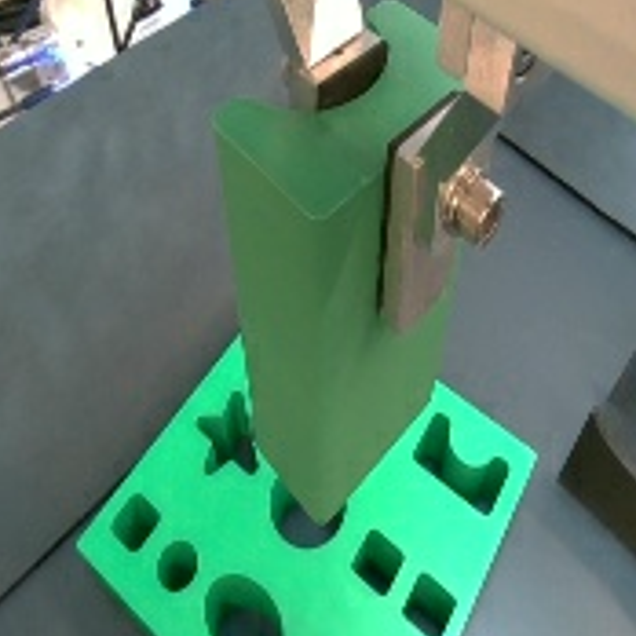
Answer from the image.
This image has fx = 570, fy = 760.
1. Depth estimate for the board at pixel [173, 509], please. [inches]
15.3 inches.
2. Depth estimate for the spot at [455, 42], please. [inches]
4.1 inches.
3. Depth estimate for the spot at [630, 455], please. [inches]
17.8 inches.
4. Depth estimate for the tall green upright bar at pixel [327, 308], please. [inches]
5.2 inches.
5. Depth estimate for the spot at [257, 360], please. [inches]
6.6 inches.
